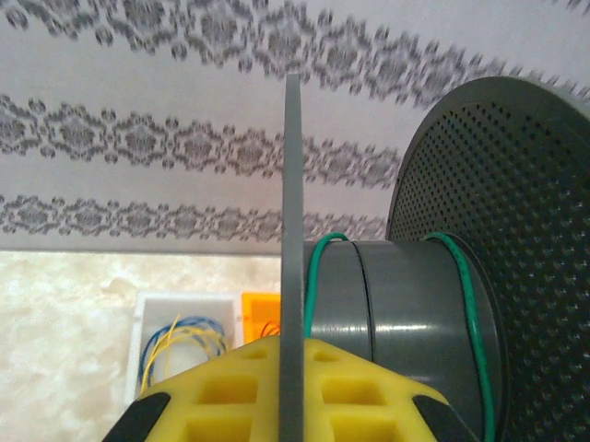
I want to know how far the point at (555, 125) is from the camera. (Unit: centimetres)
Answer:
9.4 cm
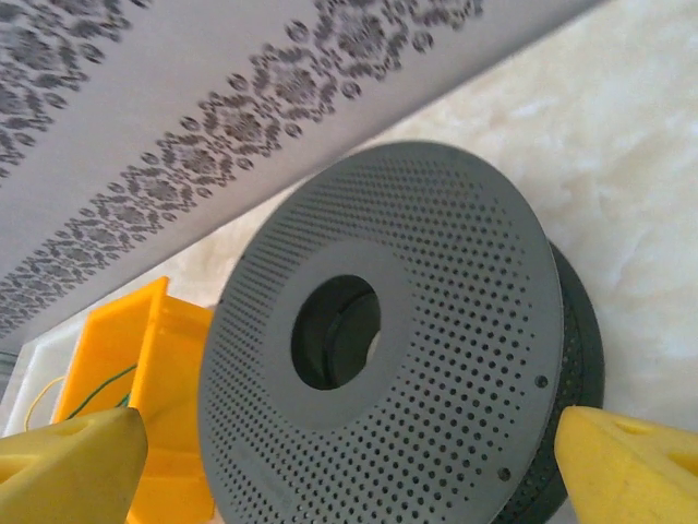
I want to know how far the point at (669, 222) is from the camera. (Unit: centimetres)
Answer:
18.6 cm
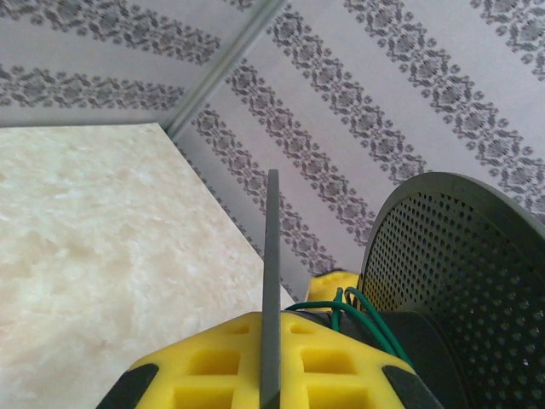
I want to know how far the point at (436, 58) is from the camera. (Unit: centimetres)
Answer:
56.4 cm
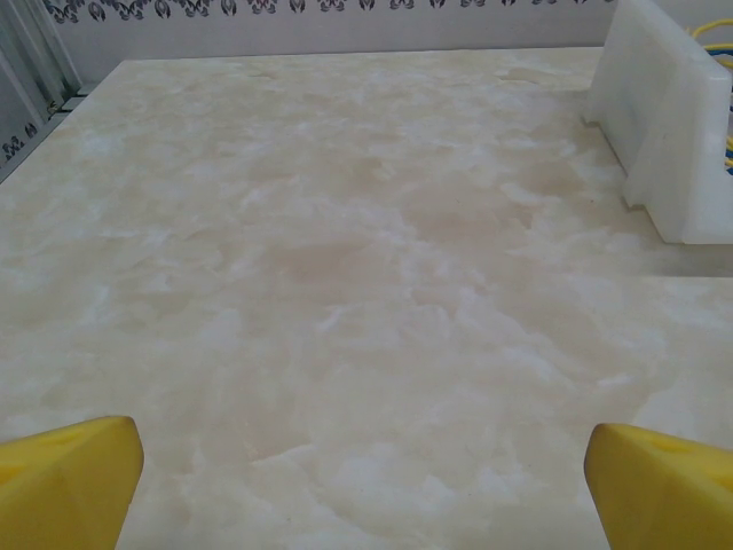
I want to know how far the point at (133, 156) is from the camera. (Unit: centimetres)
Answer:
30.8 cm
